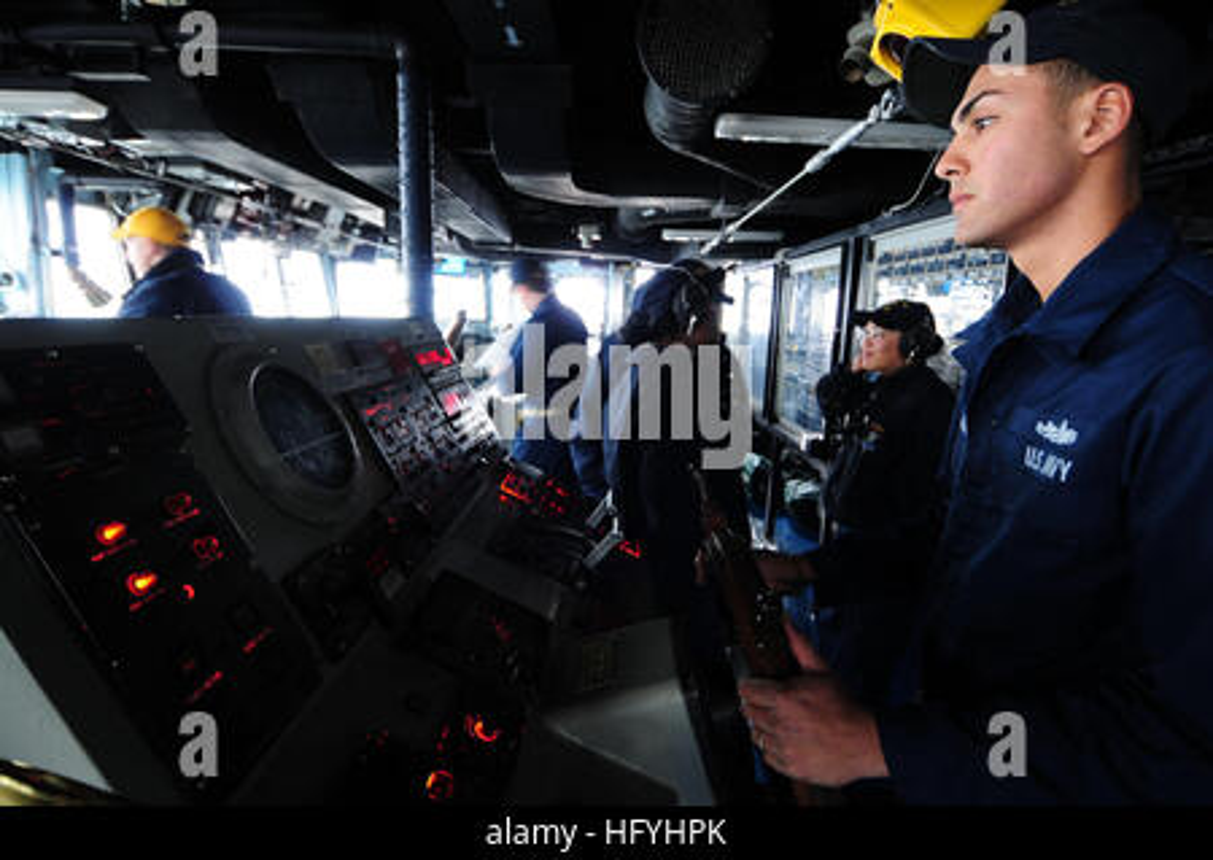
**Question:** Find the distance between the sailor wearing yellow hard hat located at column 168, row 270 and the yellow hard hat located at column 154, row 227.
Options: 0.67 metres | 0.37 metres
**Answer:** 0.37 metres

**Question:** Estimate the camera's range to the yellow hard hat located at column 154, row 227.
Options: 1.00 metres | 1.61 metres | 4.19 metres | 2.59 metres
**Answer:** 2.59 metres

**Question:** Which sits further from the lens, the spot at pixel column 1087, row 6 or the sailor wearing yellow hard hat located at column 168, row 270?
Options: the spot at pixel column 1087, row 6 | the sailor wearing yellow hard hat located at column 168, row 270
**Answer:** the sailor wearing yellow hard hat located at column 168, row 270

**Question:** What is the depth value of the spot at pixel column 179, row 281?
Options: 11.17 metres | 3.94 metres | 6.63 metres | 2.34 metres
**Answer:** 2.34 metres

**Question:** am i right that the spot at pixel column 974, row 645 is further from camera than the spot at pixel column 1192, row 475
Options: Yes | No
**Answer:** Yes

